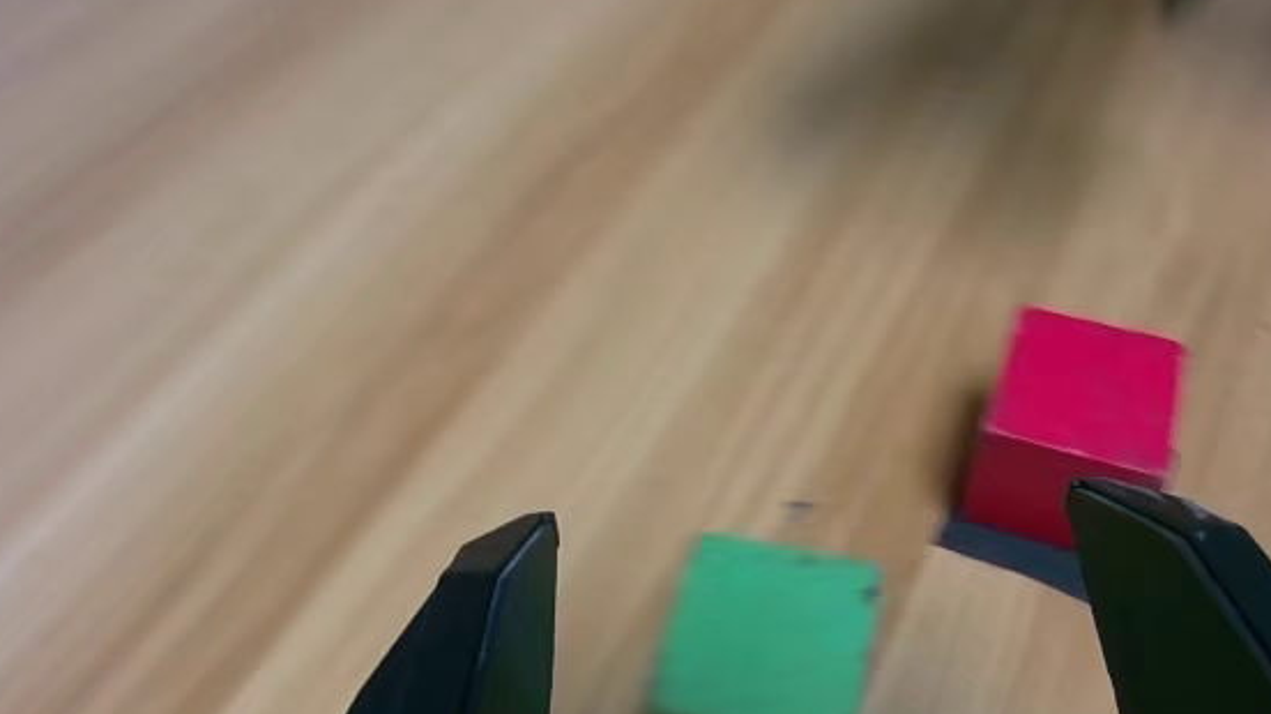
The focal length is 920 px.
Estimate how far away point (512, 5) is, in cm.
38.1
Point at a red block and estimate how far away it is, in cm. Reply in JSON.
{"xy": [1071, 422], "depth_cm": 20.3}
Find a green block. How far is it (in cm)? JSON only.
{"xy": [765, 659], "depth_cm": 18.1}
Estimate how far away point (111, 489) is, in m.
0.264
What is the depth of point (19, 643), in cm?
23.9
